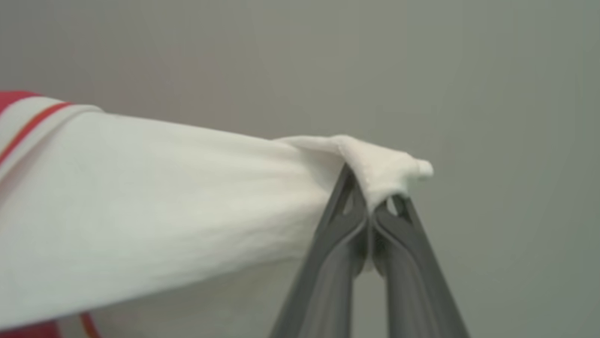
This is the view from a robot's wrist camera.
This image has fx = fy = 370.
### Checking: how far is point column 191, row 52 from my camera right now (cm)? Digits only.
26.3

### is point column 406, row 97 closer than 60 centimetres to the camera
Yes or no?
Yes

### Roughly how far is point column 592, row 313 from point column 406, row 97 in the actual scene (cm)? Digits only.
24.2

